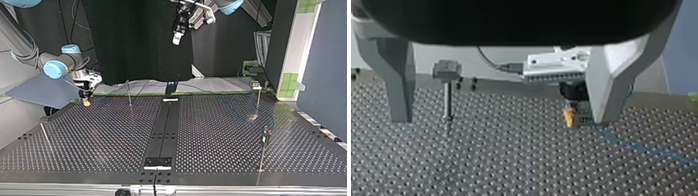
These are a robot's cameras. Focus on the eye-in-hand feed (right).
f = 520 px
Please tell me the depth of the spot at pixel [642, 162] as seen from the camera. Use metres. I'd say 0.834 metres.
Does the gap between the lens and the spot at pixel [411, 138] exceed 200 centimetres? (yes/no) no
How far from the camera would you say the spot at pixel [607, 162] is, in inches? I'd estimate 32.4 inches.
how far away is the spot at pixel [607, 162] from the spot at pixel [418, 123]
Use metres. About 0.316 metres apart.
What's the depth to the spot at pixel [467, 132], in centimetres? 86.3 centimetres.
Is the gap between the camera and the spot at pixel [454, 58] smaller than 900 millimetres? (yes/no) no
